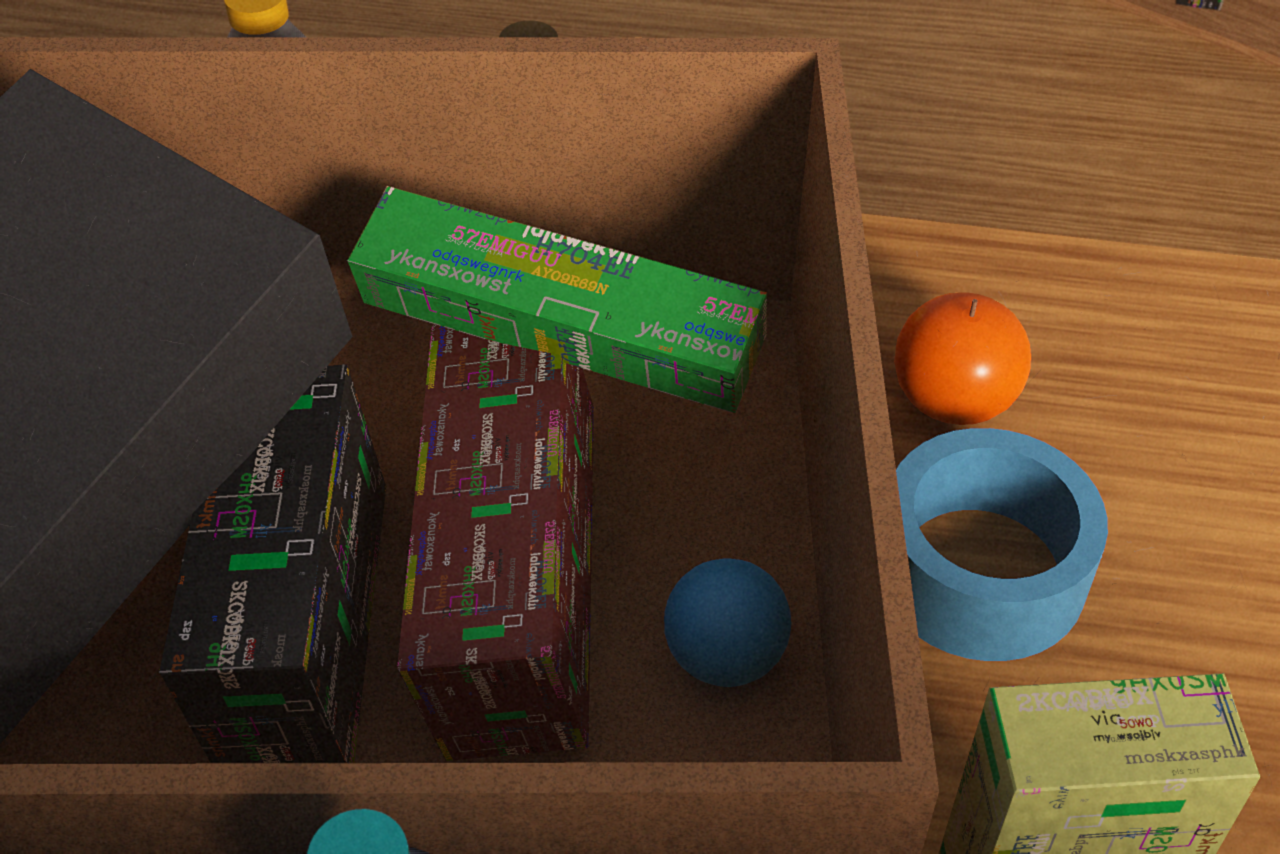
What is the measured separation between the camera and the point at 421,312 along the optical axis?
798 millimetres

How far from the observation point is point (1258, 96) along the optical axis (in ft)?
8.12

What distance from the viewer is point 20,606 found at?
64.0cm

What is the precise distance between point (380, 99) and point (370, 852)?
42.9 cm

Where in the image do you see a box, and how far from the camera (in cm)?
(561, 297), 76.1 cm

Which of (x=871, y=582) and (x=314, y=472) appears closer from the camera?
(x=871, y=582)

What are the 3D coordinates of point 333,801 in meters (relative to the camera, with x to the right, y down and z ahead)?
(-0.100, 0.122, 0.551)

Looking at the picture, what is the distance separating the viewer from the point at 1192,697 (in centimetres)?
57.2

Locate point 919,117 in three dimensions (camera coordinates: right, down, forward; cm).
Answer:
(40.3, -44.6, 243.8)

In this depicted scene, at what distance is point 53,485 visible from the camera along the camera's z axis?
25.24 inches

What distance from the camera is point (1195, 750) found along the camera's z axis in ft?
1.83

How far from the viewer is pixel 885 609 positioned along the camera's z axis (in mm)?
595

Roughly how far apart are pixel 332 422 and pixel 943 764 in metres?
0.31

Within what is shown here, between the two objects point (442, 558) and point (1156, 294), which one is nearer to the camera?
point (442, 558)

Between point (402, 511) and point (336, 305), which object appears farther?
point (402, 511)

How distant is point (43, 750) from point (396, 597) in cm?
16.9

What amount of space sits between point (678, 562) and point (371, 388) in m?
0.19

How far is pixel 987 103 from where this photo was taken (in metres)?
2.46
